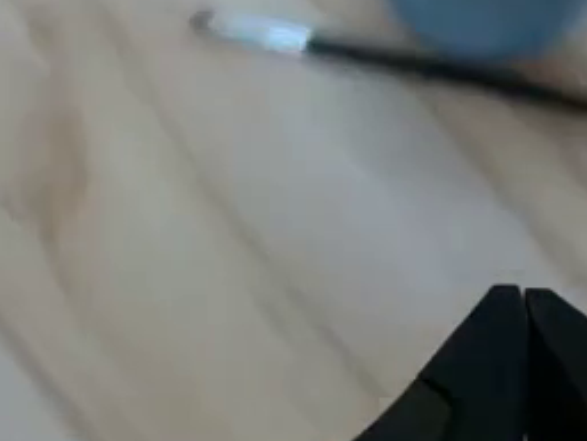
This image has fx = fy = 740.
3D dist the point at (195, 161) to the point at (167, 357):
56 millimeters
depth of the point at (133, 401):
222 millimeters
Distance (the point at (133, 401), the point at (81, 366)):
18 millimeters
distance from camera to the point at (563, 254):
196 millimeters
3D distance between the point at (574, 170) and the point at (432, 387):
144 millimeters
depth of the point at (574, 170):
197 millimeters
